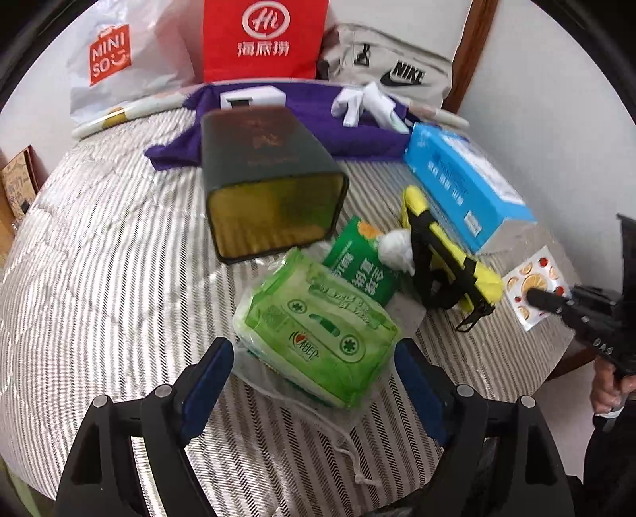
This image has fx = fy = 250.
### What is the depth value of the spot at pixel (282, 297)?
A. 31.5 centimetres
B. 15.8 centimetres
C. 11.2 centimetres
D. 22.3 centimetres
C.

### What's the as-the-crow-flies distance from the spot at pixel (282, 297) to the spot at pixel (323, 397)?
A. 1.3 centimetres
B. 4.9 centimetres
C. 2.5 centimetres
B.

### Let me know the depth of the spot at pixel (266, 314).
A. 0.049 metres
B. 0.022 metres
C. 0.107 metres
C.

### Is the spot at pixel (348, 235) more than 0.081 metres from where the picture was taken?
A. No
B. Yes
B.

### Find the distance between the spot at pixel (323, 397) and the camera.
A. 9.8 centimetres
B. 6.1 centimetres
A.

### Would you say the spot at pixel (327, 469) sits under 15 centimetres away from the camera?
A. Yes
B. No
A.

